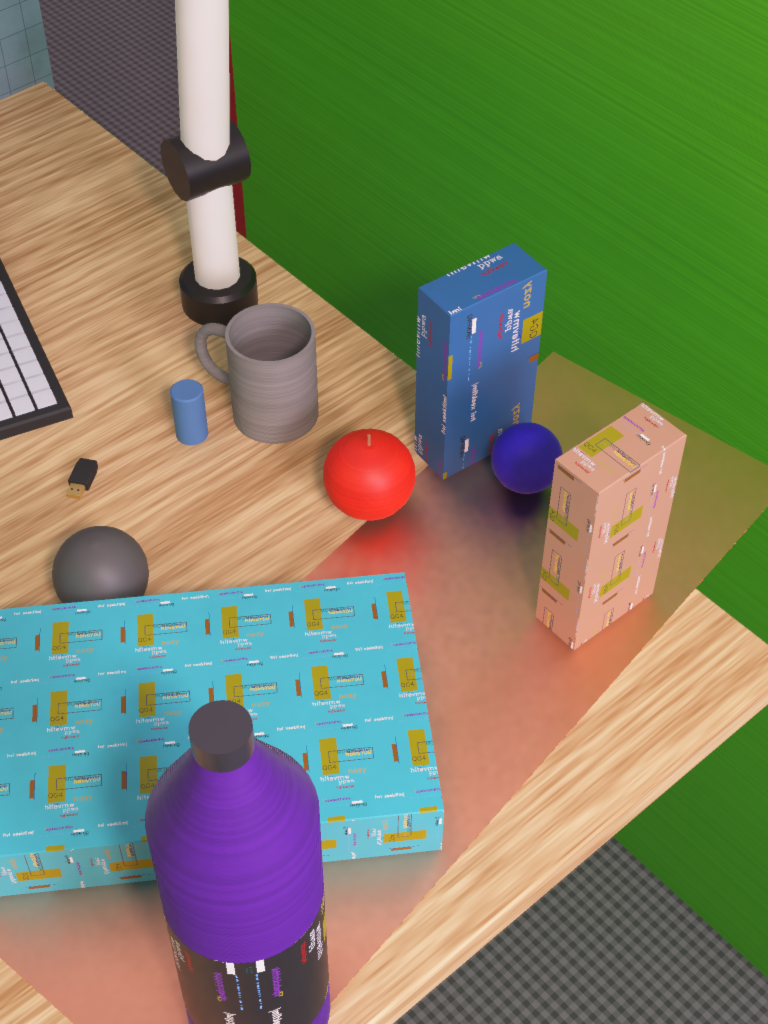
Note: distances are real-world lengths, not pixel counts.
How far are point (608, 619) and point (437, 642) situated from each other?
128 mm

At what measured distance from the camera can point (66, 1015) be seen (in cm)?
94.6

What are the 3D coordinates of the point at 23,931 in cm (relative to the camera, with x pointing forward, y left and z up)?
(98.2, 23.0, -26.8)

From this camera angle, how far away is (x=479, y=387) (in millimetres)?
1189

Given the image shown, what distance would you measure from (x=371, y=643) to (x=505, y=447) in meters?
0.22

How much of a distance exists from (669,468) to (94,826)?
1.472 feet

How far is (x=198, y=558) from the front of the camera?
3.897 ft

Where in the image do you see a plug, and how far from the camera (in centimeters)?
[81, 477], 123.1 centimeters

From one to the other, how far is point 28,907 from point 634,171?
814 mm

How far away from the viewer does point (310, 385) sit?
4.084ft

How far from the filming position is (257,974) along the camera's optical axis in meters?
0.82

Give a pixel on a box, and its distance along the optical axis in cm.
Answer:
(608, 523), 103.7 cm

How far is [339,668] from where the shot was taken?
1055mm

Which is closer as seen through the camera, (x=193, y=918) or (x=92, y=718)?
(x=193, y=918)

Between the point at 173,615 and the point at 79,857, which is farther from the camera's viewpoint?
the point at 173,615

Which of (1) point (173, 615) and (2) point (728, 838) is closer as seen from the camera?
(1) point (173, 615)

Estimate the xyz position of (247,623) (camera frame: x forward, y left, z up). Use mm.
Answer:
(1081, 96, -78)

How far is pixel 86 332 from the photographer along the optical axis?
1359 mm

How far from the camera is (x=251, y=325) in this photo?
1.26 m
